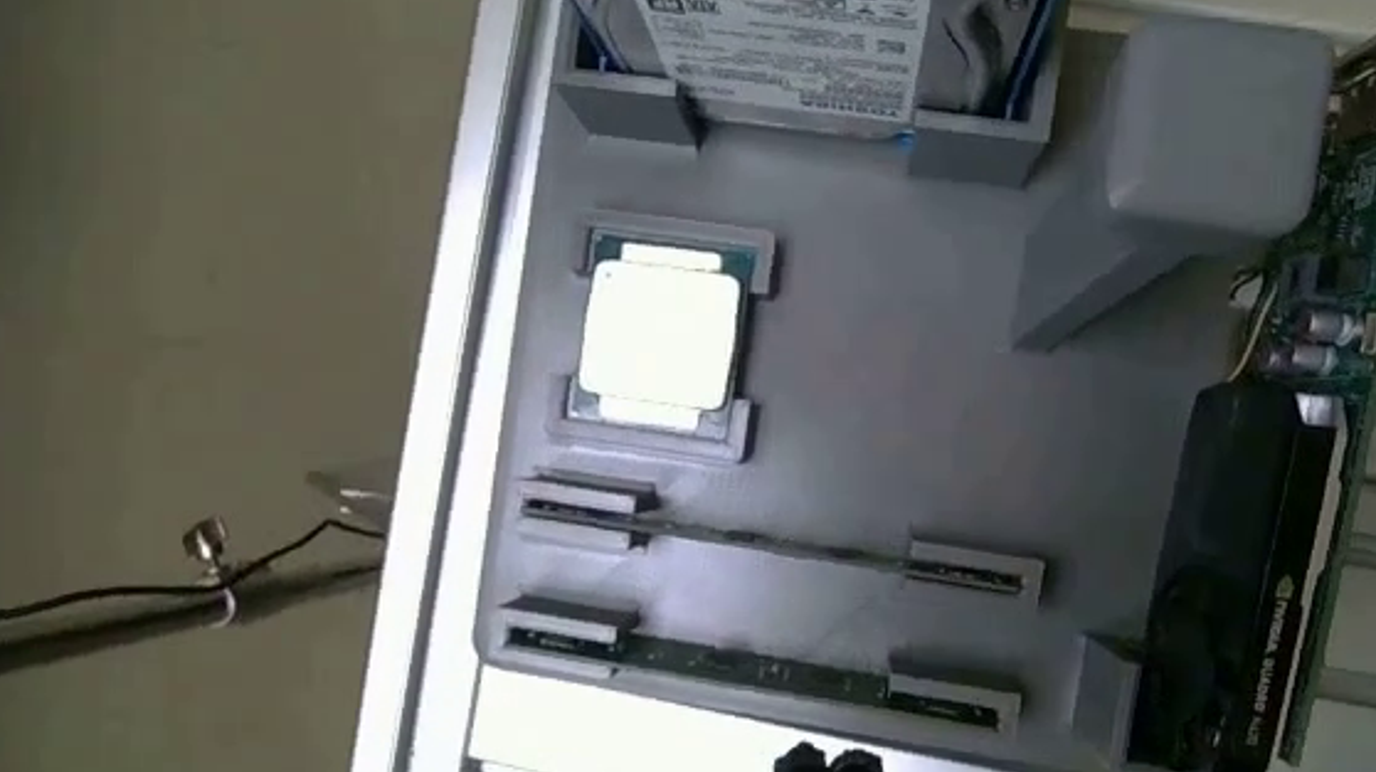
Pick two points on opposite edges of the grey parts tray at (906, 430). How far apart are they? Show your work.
Actual size ≈ 16.8 cm
Edges: (792, 722), (905, 148)
Size in pixels = sqrt((905 - 792)^2 + (722 - 148)^2) = 585 px
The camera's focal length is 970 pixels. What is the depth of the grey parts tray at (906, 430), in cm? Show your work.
Depth = focal length * actual size / size in pixels = 970 * 16.8 / 585 = 27.9 cm
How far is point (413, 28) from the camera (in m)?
1.171
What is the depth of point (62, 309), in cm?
123.6
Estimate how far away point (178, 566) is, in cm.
122.3
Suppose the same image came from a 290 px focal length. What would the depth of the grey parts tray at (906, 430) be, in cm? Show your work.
Depth = focal length * actual size / size in pixels = 290 * 16.8 / 585 = 8.3 cm
